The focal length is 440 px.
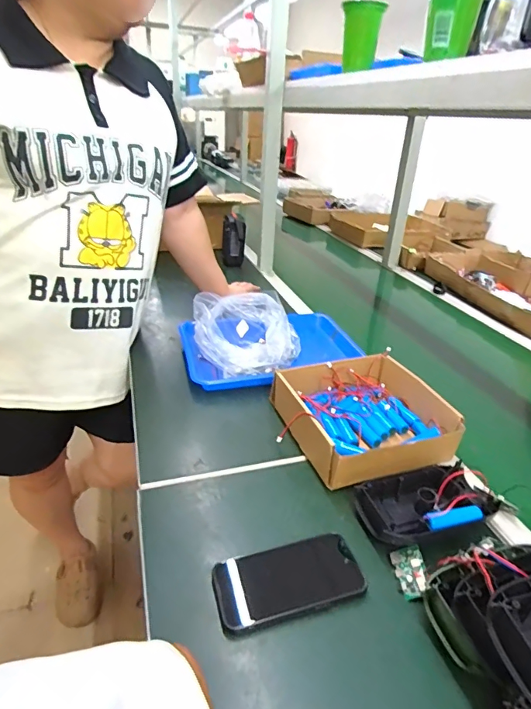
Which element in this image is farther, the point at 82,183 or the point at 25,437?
the point at 25,437

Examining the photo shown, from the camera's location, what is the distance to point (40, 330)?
2.406ft

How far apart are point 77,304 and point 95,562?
0.84m

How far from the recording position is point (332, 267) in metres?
1.97

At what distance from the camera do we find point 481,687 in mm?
369

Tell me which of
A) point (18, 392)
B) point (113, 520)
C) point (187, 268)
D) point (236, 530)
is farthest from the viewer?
point (113, 520)

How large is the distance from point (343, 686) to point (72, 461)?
1.22 meters

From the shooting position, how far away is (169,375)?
808 millimetres

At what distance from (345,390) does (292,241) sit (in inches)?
59.32

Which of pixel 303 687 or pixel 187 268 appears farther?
pixel 187 268

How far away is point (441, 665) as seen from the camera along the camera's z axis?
389 millimetres

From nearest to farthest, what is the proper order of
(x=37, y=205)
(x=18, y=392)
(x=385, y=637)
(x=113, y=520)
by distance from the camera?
1. (x=385, y=637)
2. (x=37, y=205)
3. (x=18, y=392)
4. (x=113, y=520)

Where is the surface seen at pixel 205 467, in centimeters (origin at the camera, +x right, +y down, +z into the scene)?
(-8.4, 15.8, 62.4)

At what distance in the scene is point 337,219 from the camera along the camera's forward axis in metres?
1.91

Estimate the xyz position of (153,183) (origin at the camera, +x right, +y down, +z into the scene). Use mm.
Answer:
(-198, -304, 795)

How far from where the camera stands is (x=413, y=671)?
388mm

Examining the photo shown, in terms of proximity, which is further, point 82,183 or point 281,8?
point 281,8

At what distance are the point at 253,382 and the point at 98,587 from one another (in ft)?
2.91

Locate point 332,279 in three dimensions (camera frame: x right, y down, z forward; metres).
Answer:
(0.293, -0.328, 1.943)

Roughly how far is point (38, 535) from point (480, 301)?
4.520 ft

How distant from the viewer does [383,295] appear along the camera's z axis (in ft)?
5.12

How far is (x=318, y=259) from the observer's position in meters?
2.02

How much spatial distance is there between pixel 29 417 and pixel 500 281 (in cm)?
130.0
